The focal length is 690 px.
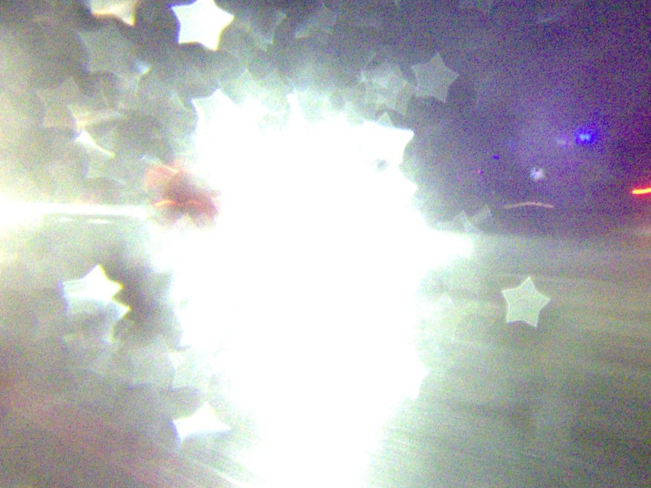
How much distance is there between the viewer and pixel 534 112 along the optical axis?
70392mm

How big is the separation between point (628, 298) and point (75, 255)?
41.6 feet

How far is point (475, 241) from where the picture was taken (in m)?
17.3

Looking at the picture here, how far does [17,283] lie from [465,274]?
24.5ft

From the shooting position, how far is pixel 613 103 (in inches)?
1889

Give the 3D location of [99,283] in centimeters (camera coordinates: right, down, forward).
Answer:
(-357, 59, 1198)

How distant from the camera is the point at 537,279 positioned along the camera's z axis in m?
10.2

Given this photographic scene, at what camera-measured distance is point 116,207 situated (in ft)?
109

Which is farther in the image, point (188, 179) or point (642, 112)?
point (188, 179)

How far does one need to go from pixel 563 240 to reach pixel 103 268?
9734 millimetres

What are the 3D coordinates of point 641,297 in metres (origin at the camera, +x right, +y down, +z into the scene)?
(5.05, 0.86, 10.59)

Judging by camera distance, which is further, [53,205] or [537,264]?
[53,205]

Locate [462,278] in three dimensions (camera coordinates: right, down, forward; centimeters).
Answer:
(220, 54, 1096)

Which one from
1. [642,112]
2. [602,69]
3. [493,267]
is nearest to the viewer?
[493,267]

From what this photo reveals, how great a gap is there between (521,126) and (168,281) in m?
66.2

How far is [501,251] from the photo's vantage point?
48.9 feet

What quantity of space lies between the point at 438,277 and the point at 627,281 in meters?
2.90

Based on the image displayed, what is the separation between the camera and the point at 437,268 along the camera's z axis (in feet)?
40.1

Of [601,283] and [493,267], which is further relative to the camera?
[493,267]

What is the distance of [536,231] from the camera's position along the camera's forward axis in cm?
1609

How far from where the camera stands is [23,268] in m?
14.9

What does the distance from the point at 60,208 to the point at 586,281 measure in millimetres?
33051

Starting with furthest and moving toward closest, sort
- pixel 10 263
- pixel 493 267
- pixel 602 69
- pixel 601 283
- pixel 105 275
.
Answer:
pixel 602 69
pixel 10 263
pixel 105 275
pixel 493 267
pixel 601 283
